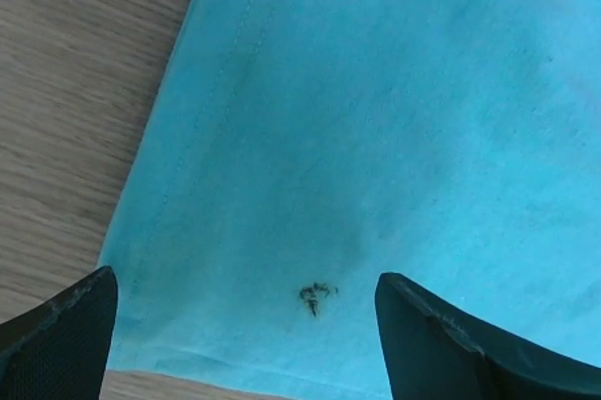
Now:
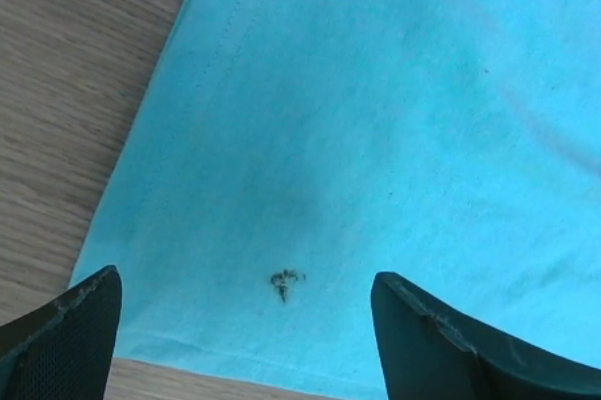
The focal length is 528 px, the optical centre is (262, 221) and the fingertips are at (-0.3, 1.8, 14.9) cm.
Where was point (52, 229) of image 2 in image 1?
[67, 244]
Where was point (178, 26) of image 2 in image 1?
[187, 24]
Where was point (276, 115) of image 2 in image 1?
[301, 118]
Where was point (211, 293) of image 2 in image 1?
[235, 307]
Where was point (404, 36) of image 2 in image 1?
[450, 22]
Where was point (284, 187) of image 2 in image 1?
[312, 196]
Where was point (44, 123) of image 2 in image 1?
[52, 137]
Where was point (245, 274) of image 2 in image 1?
[271, 288]
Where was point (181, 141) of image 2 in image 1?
[196, 149]
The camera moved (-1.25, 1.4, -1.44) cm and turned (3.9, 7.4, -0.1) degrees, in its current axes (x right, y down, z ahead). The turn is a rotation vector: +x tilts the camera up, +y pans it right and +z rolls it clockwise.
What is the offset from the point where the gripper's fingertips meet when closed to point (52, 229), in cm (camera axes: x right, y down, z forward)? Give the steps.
Same point in image 1: (67, 244)
Lens distortion: small
With the camera's turn undone = (67, 244) rotated by (-3.9, -7.4, 0.1) degrees = (-16, 282)
Parallax in x = -16 − 52 = -68 px
Pixels from centre = -16 − 262 = -278 px
Depth = (focal length × move right − pixels from centre × move ahead) ÷ parallax = (528 × (-1.25) − (-278) × (-1.44)) ÷ (-68) = (-660 − 400.32) ÷ (-68) = -1060.32 ÷ (-68) = 15.6 cm
Right of the camera = (x − centre x) × depth ÷ focal length = (52 − 262) × 15.6 ÷ 528 = -6.2 cm
Down from the camera = (y − centre y) × depth ÷ focal length = (229 − 221) × 15.6 ÷ 528 = 0.2 cm
From the fingertips = (right, down, depth) − fingertips = (-6.2, 0.2, 15.6) − (-0.3, 1.8, 14.9) = (-5.9, -1.6, 0.7) cm
Between the fingers? no
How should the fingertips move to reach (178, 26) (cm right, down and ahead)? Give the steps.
Same point in image 1: (187, 24)
Lens distortion: small
With the camera's turn undone = (187, 24) rotated by (-3.9, -7.4, 0.1) degrees = (119, 59)
Parallax in x = 119 − 178 = -59 px
Pixels from centre = 119 − 262 = -143 px
Depth = (focal length × move right − pixels from centre × move ahead) ÷ parallax = (528 × (-1.25) − (-143) × (-1.44)) ÷ (-59) = (-660 − 205.92) ÷ (-59) = -865.92 ÷ (-59) = 14.7 cm
Right of the camera = (x − centre x) × depth ÷ focal length = (178 − 262) × 14.7 ÷ 528 = -2.3 cm
Down from the camera = (y − centre y) × depth ÷ focal length = (26 − 221) × 14.7 ÷ 528 = -5.4 cm
From the fingertips = (right, down, depth) − fingertips = (-2.3, -5.4, 14.7) − (-0.3, 1.8, 14.9) = (-2.0, -7.2, -0.2) cm
Between the fingers? no
